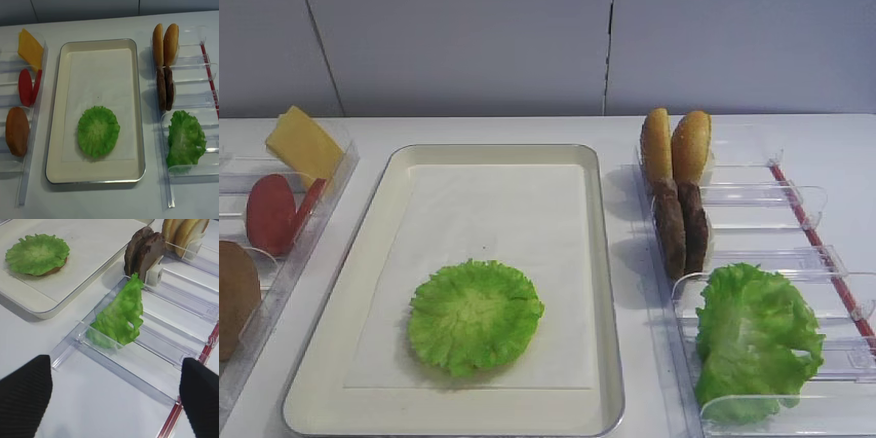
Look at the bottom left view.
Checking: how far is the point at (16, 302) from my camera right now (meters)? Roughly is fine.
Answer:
0.36m, roughly.
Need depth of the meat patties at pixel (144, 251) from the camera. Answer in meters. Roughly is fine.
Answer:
Its depth is about 0.33m.
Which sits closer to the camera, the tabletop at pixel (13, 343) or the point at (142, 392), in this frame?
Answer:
It's the point at (142, 392).
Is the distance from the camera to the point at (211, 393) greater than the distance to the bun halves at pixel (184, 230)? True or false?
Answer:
False
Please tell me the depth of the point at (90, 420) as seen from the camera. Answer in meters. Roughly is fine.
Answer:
0.28m, roughly.
